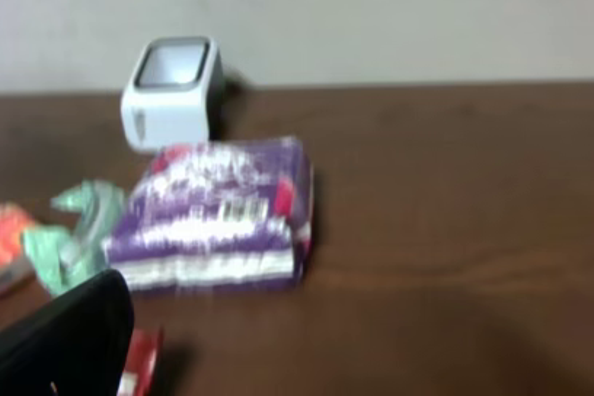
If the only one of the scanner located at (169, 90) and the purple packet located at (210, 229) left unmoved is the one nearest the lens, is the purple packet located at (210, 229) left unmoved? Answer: yes
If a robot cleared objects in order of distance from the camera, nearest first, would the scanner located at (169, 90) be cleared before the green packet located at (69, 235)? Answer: no
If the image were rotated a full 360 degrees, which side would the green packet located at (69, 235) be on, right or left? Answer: left
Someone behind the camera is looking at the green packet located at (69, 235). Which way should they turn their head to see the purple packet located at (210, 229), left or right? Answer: right
